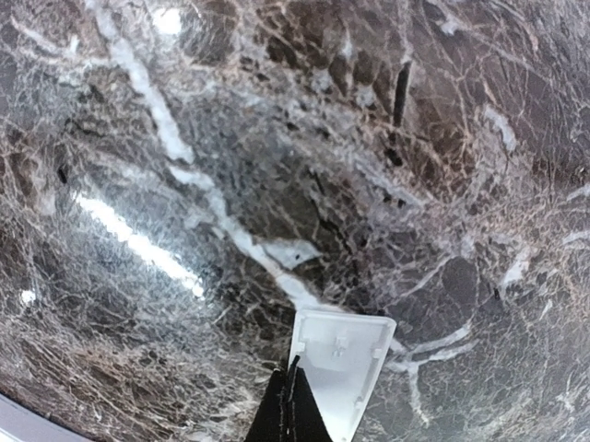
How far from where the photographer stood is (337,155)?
74 mm

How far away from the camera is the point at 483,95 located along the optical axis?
2.67 inches

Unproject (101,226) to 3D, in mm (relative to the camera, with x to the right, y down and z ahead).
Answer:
(-53, 1, 79)

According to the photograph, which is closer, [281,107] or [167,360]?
[281,107]

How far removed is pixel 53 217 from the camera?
0.08 m

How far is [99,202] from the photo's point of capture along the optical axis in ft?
0.25

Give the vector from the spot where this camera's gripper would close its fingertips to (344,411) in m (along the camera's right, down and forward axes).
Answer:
(0.021, 0.019, 0.009)

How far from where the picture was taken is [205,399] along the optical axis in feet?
0.33

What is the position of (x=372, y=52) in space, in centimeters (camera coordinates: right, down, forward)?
(2.0, -4.0, 6.6)

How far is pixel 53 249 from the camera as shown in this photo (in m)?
0.08

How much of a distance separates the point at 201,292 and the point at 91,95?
6.3 cm

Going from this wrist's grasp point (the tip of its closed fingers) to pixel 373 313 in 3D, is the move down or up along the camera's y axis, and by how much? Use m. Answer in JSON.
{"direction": "up", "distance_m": 0.025}

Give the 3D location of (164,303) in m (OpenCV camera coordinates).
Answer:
(-0.036, 0.024, 0.087)

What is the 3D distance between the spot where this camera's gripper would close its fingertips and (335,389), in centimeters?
1.8

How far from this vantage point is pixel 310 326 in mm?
90

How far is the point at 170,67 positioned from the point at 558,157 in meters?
0.12

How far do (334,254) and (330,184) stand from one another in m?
0.02

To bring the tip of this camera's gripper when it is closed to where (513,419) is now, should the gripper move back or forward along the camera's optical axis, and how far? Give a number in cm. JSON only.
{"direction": "forward", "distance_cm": 2.0}

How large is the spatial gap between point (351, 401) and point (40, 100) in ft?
0.47

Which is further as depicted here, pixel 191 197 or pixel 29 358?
pixel 29 358

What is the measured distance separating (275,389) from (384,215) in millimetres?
55

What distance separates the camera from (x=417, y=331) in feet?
0.30

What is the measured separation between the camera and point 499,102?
0.224 feet

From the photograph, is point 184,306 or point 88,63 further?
point 184,306

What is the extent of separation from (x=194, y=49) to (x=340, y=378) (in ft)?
0.35
